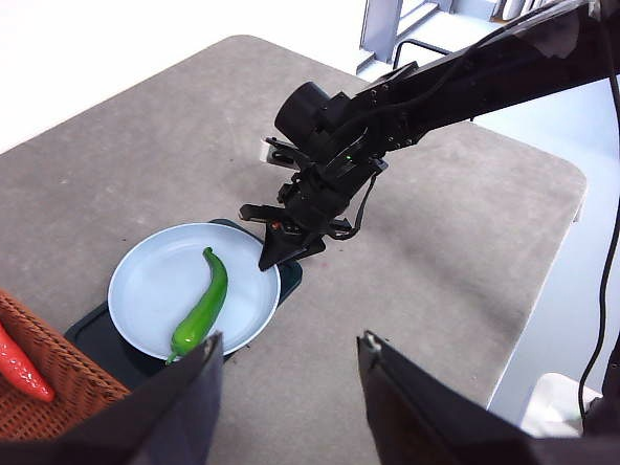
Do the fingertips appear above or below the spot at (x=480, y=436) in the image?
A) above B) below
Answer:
A
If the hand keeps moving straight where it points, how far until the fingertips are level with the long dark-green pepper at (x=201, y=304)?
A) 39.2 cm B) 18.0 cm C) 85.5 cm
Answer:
A
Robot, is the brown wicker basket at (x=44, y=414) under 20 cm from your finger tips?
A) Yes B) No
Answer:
B
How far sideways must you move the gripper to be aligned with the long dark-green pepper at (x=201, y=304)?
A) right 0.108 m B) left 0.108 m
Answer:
B
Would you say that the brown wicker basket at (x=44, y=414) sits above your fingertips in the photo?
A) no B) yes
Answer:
A
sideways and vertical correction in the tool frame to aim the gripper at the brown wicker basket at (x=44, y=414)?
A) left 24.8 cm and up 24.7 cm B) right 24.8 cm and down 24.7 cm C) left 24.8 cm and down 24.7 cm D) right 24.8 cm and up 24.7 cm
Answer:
C
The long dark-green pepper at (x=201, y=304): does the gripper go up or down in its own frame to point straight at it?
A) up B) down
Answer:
B
